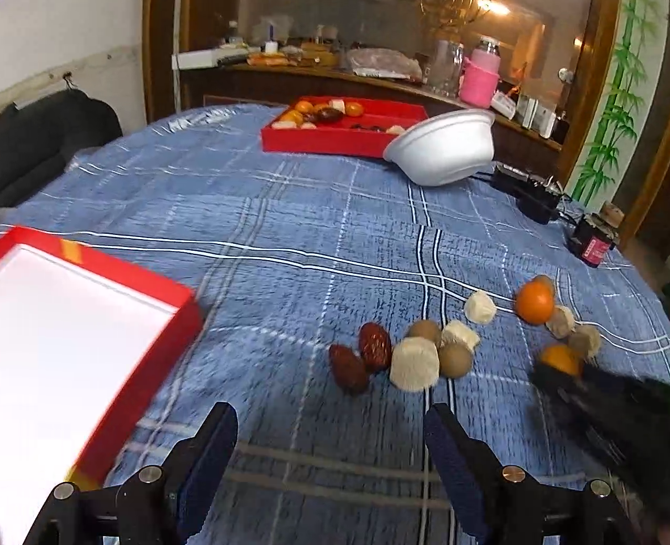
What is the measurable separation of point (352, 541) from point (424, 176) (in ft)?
1.16

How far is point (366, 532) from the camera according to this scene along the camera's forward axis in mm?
108

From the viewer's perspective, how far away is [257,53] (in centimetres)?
81.6

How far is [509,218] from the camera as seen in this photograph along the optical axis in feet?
1.23

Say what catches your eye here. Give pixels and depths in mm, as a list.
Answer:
- red tray (139, 288): 185 mm
- tilted white foam bowl (438, 149): 316 mm

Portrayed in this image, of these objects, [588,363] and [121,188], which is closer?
[588,363]

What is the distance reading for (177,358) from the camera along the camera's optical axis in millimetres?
160

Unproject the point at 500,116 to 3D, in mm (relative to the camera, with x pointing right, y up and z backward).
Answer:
(385, 384, -632)

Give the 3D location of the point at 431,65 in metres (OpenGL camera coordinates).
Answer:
(0.238, 0.526, -0.665)

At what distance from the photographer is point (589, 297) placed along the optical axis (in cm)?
27.4

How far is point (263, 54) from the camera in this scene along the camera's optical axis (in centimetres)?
79.5

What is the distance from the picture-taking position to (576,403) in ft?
0.40

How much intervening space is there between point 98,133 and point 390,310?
127.3 centimetres

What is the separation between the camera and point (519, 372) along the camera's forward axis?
0.19 meters

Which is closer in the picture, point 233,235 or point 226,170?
point 233,235

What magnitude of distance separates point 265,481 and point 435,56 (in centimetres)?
86.6

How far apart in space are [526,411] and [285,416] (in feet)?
0.49

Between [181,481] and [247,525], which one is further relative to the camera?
[247,525]
